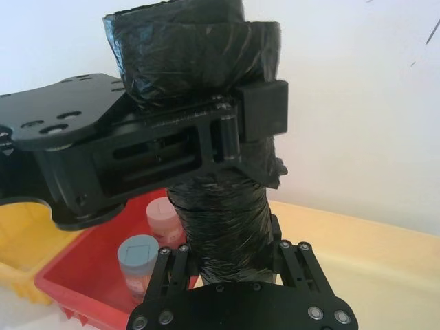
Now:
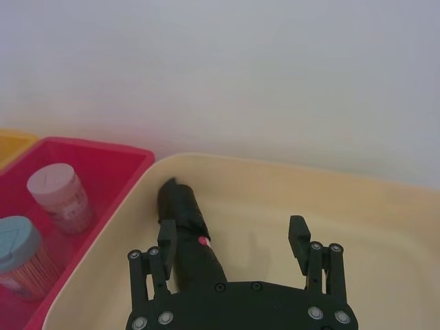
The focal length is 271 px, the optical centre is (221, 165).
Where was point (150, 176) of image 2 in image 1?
hidden
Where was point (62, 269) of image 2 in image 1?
hidden
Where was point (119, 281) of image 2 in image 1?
hidden
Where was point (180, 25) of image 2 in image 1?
hidden
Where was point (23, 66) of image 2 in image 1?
hidden
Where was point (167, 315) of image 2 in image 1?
on the gripper
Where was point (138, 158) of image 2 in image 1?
hidden
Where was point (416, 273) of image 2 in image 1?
out of view
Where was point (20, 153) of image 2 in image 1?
hidden
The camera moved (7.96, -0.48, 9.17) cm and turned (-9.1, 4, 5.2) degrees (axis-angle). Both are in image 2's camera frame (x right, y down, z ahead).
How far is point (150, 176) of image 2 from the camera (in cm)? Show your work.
In image 1: hidden, so can't triangulate
Depth by eye ≈ 31.3 cm
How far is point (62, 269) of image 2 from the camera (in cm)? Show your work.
In image 1: hidden, so can't triangulate
Depth by eye ≈ 29.1 cm
